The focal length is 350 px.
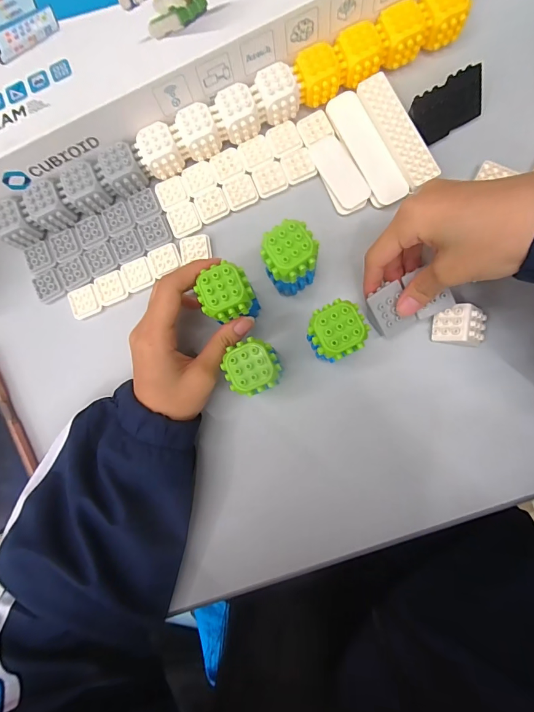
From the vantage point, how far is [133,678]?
0.853ft

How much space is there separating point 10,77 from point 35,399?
27.2 centimetres

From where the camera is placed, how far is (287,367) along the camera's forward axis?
0.309m

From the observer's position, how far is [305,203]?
31.5cm

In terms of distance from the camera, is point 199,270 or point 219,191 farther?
point 219,191

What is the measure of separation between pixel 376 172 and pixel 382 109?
53mm

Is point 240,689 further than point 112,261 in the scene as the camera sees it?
No

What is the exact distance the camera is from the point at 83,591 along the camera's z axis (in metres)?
0.244

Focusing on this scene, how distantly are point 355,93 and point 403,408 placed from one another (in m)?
0.273

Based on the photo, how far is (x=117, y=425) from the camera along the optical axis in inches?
10.84

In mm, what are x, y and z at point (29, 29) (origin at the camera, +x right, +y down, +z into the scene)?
(-196, -270, 289)

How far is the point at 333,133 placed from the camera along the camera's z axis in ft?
1.014

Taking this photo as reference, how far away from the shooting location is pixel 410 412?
0.967 feet

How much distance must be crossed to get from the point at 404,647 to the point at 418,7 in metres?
0.482

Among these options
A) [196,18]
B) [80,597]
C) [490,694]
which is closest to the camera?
[490,694]

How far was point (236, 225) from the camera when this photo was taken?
320 millimetres

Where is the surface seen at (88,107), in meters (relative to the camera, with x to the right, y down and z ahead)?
(-0.142, -0.197, 0.279)

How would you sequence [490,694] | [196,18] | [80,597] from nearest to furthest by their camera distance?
[490,694] → [80,597] → [196,18]

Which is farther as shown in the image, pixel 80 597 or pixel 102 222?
pixel 102 222

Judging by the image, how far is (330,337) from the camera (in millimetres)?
232

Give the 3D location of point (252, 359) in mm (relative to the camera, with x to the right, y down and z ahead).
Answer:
(-9, 2, 236)

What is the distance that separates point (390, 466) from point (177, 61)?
366 mm

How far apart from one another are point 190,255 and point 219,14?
183 millimetres
